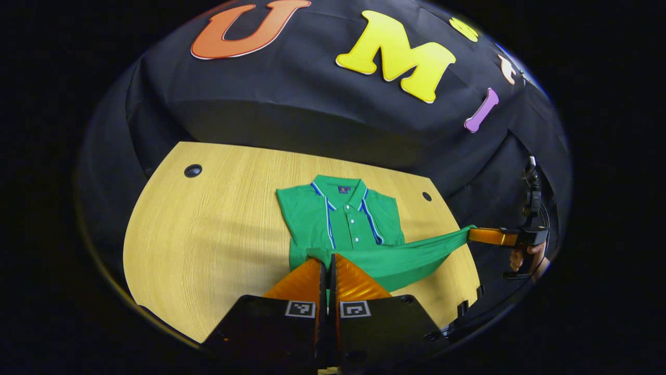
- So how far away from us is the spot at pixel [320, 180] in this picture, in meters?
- That's 0.452 meters.
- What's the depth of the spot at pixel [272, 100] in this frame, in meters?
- The depth is 0.342 meters.
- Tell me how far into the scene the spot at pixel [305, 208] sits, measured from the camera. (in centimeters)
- Depth: 37.1 centimeters.
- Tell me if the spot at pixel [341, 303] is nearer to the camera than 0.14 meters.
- Yes.
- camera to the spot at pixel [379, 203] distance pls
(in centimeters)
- The spot at pixel [379, 203] sits about 46.5 centimeters away.
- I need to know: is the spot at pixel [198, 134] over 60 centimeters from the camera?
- No.
